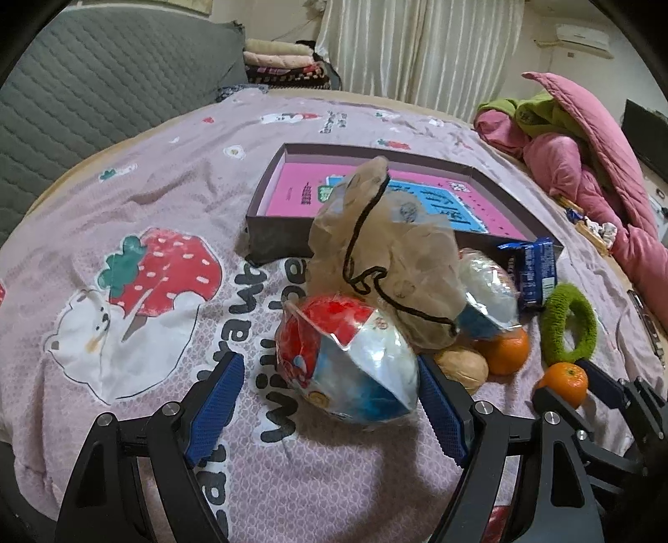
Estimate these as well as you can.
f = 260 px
[request] What is the depth value of the tan drawstring bag seen at <388, 251>? Answer in a sentence.
[reply] The distance between the lens and the tan drawstring bag seen at <388, 251> is 10.4 cm.
[request] Estimate the camera's range to the foil-wrapped egg toy seen at <347, 364>. Answer in a sentence.
[reply] Relative to the camera, the foil-wrapped egg toy seen at <347, 364> sits at a depth of 8.6 cm.
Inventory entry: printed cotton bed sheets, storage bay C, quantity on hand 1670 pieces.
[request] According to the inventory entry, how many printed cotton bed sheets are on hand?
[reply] The entry lists 1670 pieces on hand.
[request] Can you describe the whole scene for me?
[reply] Two black gripper fingers with blue pads reach over a bed covered in a printed sheet with strawberries and white cartoon animals. On the bed are a shallow dark-edged tray with a pink inside, a sheer drawstring bag, shiny wrapped balls, small orange fruits, a fuzzy green ring and a blue packet. Behind them are a grey quilted headboard, folded fabrics, pale curtains and a heap of pink and green bedding.
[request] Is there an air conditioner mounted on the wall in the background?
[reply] Yes, a white air conditioner is mounted high on the wall at the upper right.
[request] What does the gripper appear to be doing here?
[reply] It seems to be reaching for or picking up a round, shiny foil-wrapped item from the bed.
